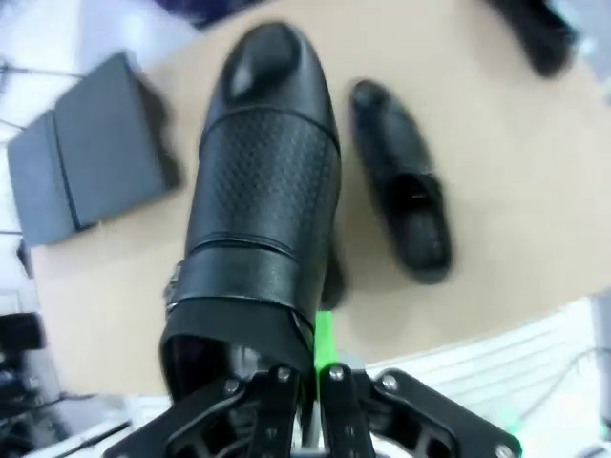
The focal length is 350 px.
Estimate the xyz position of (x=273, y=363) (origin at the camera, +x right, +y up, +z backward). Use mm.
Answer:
(-11, -43, -113)

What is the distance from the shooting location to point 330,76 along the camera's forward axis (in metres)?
0.465

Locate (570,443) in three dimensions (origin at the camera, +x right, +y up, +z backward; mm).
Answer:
(400, -311, -340)

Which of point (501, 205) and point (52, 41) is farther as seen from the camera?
point (52, 41)

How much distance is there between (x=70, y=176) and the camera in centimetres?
50.7

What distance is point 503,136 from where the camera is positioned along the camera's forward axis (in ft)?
1.313

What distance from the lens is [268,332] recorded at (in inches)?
4.49

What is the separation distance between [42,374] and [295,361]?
293.8 centimetres

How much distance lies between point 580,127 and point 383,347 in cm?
42.5

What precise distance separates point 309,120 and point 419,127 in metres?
0.326

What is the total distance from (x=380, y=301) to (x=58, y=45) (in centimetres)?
290.3

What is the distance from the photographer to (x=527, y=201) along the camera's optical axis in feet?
1.283

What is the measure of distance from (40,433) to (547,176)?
143.64 inches

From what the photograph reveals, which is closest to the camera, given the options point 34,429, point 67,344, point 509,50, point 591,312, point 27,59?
point 509,50

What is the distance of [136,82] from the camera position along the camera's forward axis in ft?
1.463

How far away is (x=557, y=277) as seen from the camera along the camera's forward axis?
1.235 feet

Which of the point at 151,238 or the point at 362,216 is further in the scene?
the point at 151,238

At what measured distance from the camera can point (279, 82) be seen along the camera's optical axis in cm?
16.0

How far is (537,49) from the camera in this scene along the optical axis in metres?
0.347

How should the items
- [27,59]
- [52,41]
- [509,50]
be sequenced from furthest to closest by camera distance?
1. [52,41]
2. [27,59]
3. [509,50]

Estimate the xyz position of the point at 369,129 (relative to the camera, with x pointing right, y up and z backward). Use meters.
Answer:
(0.079, 0.129, -0.402)

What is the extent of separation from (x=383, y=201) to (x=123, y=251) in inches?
18.13
